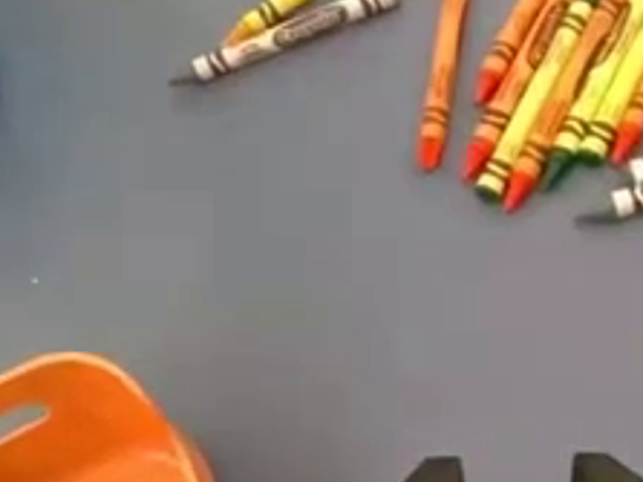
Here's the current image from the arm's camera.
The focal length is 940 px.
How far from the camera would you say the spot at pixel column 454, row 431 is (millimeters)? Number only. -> 279
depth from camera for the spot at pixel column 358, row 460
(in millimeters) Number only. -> 285
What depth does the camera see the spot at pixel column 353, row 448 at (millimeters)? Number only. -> 287
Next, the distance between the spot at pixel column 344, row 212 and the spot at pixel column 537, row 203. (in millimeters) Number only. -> 66
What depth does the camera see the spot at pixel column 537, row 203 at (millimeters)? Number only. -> 302
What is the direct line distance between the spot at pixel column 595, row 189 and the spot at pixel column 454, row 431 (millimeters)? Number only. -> 91
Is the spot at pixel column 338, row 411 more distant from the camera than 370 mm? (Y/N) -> N
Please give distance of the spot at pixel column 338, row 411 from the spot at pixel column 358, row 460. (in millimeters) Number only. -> 17
